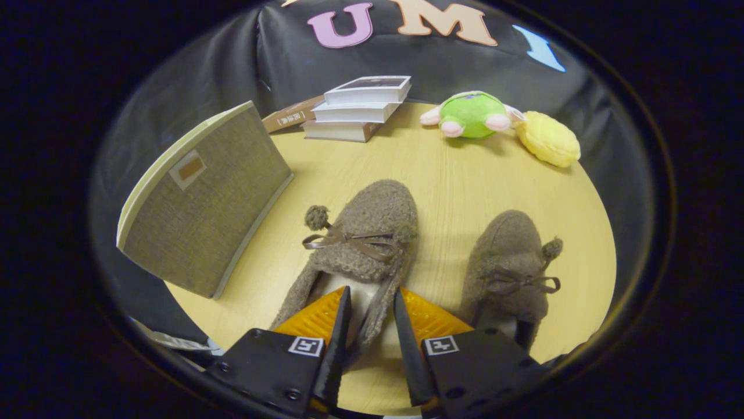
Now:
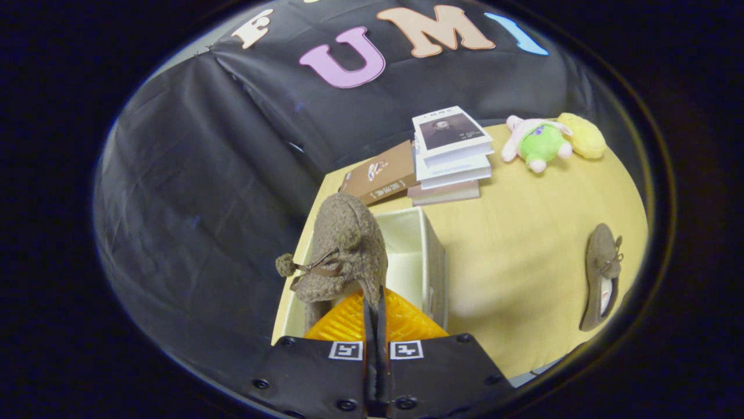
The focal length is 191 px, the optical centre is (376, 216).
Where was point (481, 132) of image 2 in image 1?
[398, 85]
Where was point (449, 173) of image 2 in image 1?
[339, 109]
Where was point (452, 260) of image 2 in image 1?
[291, 188]
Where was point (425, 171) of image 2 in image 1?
[324, 106]
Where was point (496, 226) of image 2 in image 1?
[358, 168]
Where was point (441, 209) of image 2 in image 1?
[322, 144]
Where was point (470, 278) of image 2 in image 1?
[292, 209]
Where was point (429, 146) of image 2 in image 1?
[341, 87]
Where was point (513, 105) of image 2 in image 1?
hidden
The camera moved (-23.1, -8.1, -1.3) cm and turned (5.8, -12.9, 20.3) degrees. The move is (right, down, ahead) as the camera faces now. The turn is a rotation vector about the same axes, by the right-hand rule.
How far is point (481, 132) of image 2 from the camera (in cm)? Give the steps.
Same point in image 1: (398, 85)
Lens distortion: too large to triangulate
Depth by eye ≈ 36.0 cm
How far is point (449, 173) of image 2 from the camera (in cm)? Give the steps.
Same point in image 1: (339, 109)
Lens distortion: too large to triangulate
Depth by eye ≈ 37.9 cm
